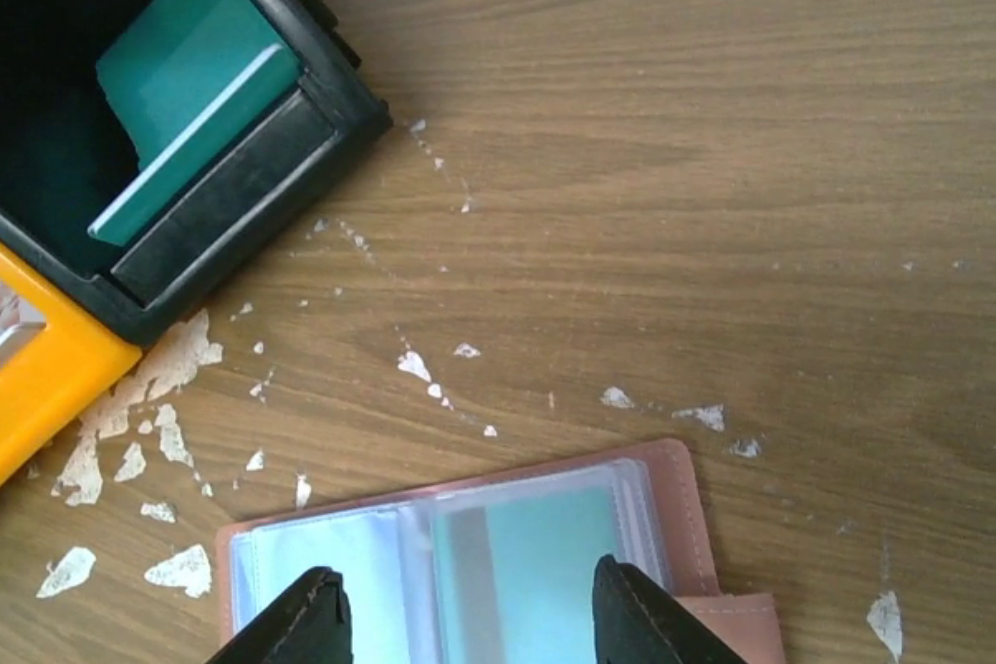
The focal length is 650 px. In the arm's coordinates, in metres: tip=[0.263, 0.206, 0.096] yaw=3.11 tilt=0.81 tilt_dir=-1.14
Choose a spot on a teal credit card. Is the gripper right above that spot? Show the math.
Teal credit card: pixel (541, 585)
Where the gripper would land: (596, 578)
Gap right in the image ≈ -0.014 m
Gap up in the image ≈ -0.001 m
Image right, in the arm's axes = (cos(yaw), sin(yaw)) = (cos(3.11), sin(3.11)) = (-1.000, 0.032)
Image up, in the arm's axes = (-sin(yaw), cos(yaw)) = (-0.032, -1.000)
Move = gap right * image right + gap up * image up = -0.014 * (-1.000, 0.032) + (-0.001) * (-0.032, -1.000) = (0.014, 0.001) m
New position = tip + move = (0.263, 0.206) + (0.014, 0.001) = (0.277, 0.207) m
Distance to move = sqrt(0.014^2 + 0.001^2) = 0.014 m
Lined up (within 0.02 m)? 0.014 < 0.02, so yes
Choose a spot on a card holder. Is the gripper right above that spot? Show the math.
Card holder: pixel (674, 495)
Where the gripper would land: (596, 578)
Gap right in the image ≈ 0.018 m
Gap up in the image ≈ 0.020 m
Image right, in the arm's axes = (cos(yaw), sin(yaw)) = (cos(3.11), sin(3.11)) = (-1.000, 0.032)
Image up, in the arm's axes = (-sin(yaw), cos(yaw)) = (-0.032, -1.000)
Move = gap right * image right + gap up * image up = 0.018 * (-1.000, 0.032) + 0.020 * (-0.032, -1.000) = (-0.019, -0.019) m
New position = tip + move = (0.263, 0.206) + (-0.019, -0.019) = (0.244, 0.187) m
Distance to move = sqrt((-0.019)^2 + (-0.019)^2) = 0.027 m
Lined up (within 0.02 m)? 0.027 >= 0.02, so no
